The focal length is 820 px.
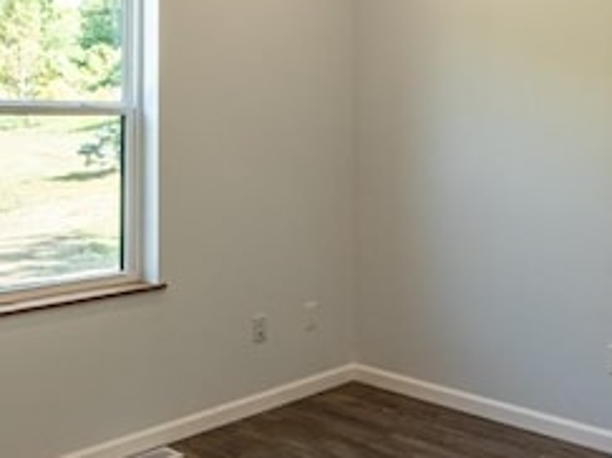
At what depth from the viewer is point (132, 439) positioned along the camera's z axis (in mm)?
3819

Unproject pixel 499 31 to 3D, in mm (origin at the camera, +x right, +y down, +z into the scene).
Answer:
(917, -933, 3724)

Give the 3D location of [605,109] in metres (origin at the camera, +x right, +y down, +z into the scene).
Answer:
(1.29, -0.51, 3.35)

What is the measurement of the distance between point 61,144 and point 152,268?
2.17ft

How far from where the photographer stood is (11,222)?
355 centimetres

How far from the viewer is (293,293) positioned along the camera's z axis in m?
4.36

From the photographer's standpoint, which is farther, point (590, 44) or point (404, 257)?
point (404, 257)

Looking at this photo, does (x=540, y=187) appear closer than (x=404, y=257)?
Yes

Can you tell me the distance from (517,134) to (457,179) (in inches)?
16.9

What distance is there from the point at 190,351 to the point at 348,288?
39.5 inches

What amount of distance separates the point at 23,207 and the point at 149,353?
2.72 ft

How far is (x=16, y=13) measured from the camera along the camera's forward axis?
3.44 meters

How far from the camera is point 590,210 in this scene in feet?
11.3

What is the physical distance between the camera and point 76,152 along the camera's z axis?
147 inches

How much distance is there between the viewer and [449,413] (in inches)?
161

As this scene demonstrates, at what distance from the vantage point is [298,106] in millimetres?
4256

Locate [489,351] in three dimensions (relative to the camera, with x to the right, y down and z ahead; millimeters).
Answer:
(892, 580, 3969)

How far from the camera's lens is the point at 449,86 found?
3997 mm

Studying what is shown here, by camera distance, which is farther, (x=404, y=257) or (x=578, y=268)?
(x=404, y=257)

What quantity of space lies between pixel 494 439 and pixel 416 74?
1.80 m

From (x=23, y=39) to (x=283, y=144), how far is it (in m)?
1.30
